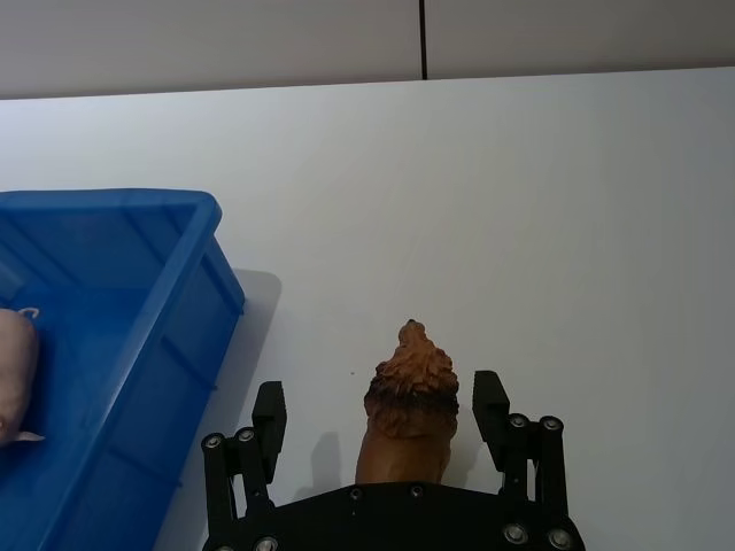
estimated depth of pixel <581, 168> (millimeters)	292
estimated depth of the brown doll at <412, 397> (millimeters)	152
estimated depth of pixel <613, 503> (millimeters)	173
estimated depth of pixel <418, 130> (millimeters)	347
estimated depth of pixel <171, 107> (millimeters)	428
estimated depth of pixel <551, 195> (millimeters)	280
